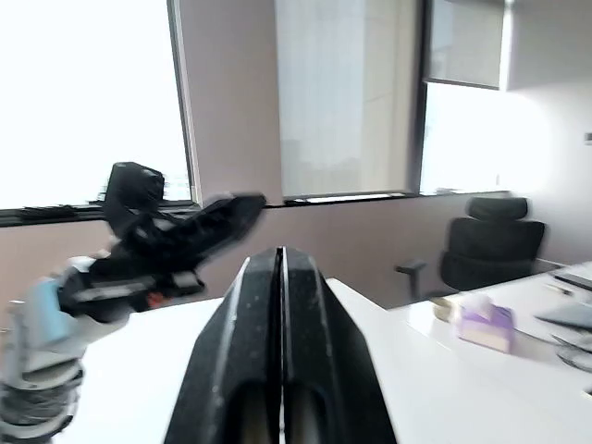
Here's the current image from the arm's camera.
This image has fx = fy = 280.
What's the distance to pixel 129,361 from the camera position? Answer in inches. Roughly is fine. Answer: The camera is 24 in from pixel 129,361.
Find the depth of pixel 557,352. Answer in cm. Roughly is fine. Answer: 60 cm or so.
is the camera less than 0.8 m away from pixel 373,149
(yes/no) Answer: No
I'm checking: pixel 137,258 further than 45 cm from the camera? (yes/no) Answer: No
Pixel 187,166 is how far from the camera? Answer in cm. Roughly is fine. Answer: That's 142 cm.
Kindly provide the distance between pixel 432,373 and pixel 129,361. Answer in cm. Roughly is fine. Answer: About 64 cm, straight-line.
